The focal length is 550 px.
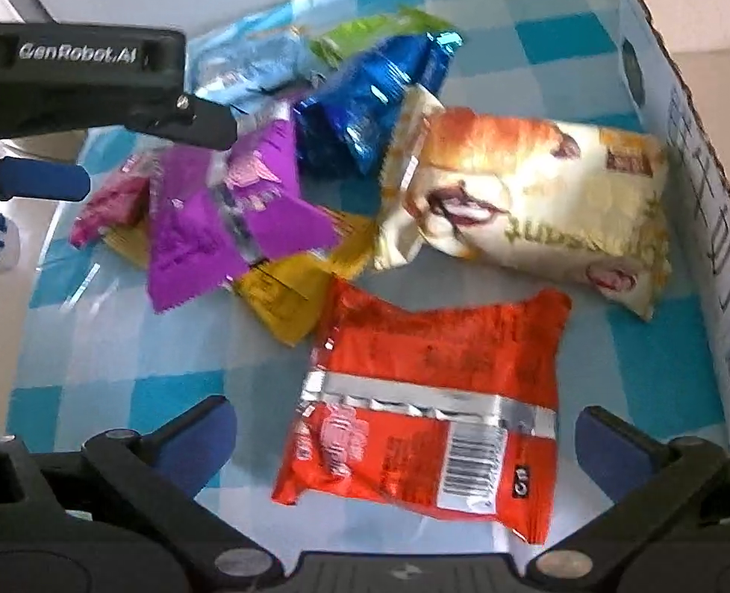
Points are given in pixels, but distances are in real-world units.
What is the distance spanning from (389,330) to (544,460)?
0.072m

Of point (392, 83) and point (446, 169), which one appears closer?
point (446, 169)

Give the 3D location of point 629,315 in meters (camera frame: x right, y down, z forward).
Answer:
(0.105, 0.009, 0.204)

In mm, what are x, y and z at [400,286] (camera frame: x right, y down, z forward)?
(15, -4, 241)

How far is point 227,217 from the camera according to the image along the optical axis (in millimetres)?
226

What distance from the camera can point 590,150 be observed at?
18.6cm

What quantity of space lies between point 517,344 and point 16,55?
7.12 inches

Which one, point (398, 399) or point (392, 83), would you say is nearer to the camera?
point (398, 399)

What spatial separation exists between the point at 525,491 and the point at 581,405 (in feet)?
0.140

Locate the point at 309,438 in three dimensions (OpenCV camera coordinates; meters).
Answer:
(-0.019, 0.049, 0.187)

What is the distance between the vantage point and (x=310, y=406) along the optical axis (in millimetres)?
192

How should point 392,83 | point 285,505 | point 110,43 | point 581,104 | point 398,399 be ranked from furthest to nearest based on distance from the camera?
1. point 581,104
2. point 392,83
3. point 285,505
4. point 398,399
5. point 110,43

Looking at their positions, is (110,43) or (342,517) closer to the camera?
(110,43)

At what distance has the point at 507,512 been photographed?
170 mm

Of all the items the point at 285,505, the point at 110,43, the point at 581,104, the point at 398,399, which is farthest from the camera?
the point at 581,104

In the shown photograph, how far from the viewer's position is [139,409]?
10.01 inches

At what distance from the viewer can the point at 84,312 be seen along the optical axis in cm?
29.8

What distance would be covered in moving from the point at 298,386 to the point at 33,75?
0.162 metres

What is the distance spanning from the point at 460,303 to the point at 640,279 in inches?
2.94

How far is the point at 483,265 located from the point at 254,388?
4.46 inches

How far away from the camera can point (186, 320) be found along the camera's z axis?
27.1cm

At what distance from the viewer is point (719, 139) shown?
8.58 inches

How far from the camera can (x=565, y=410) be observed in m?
0.196
